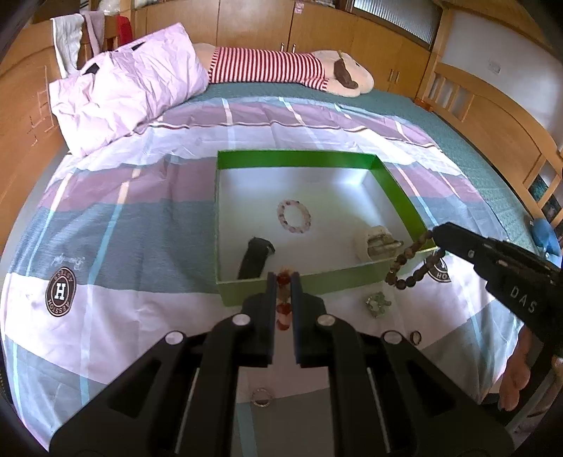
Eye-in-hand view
<question>From the camera's point of view, is the spot at pixel x=352, y=270 more than 10cm away? Write 1 for yes and 0 for no.</question>
<answer>1</answer>
<question>How long would a straight line from the spot at pixel x=443, y=106 to the spot at pixel x=118, y=311 be, in centimeters?</question>
<answer>189.0cm</answer>
<question>Give me the difference in range between the spot at pixel x=246, y=98 and the spot at pixel x=272, y=309, the first being farther. In centimeters, please.</question>
<answer>53.5cm</answer>
<question>What margin of depth does the spot at pixel x=443, y=106 have over the spot at pixel x=343, y=57, in centimeters?</question>
<answer>26.8cm</answer>
<question>How much distance separates the camera from the spot at pixel x=118, y=311, in centimeters?</question>
<answer>19.6cm</answer>
